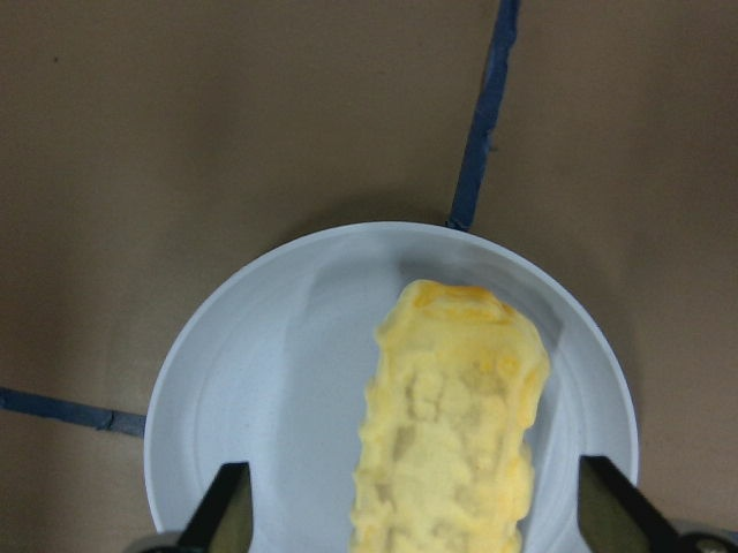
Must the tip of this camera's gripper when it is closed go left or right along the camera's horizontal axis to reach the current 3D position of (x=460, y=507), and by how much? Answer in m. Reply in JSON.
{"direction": "right", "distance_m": 0.020}

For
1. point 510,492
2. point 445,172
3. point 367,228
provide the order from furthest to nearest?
point 445,172 > point 367,228 > point 510,492

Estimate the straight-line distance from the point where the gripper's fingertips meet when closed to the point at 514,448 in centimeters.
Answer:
5.0

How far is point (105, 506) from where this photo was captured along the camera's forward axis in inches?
10.04

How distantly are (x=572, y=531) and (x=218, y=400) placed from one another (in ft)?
0.54

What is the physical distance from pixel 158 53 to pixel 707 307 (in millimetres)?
264

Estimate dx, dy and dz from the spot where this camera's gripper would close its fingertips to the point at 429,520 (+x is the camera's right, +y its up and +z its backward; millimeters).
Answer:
(9, -29, -30)

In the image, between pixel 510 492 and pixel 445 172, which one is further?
pixel 445 172

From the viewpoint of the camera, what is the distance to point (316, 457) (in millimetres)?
244

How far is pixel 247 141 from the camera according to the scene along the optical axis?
0.23 metres

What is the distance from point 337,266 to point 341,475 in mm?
97

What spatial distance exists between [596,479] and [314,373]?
0.443 feet

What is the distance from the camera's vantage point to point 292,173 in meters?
0.23

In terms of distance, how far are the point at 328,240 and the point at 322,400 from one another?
7.6 cm

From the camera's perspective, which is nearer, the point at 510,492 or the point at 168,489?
the point at 510,492

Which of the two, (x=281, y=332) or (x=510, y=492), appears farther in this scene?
(x=281, y=332)

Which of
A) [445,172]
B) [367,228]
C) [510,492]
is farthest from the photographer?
[445,172]

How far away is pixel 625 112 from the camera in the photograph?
22.7 centimetres

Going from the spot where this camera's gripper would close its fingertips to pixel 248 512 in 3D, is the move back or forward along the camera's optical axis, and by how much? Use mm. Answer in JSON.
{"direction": "back", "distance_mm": 18}

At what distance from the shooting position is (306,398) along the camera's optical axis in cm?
24.2

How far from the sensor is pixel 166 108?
23.2 centimetres

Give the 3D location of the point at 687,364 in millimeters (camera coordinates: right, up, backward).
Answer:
(143, -40, -241)

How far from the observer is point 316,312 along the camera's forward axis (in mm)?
236

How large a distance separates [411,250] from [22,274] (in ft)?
0.58

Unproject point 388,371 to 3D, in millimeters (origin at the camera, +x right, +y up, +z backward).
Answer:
(6, -35, -195)

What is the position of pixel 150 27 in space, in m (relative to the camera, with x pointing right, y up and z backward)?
(-0.094, 0.107, -0.228)

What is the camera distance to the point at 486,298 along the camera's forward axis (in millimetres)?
197
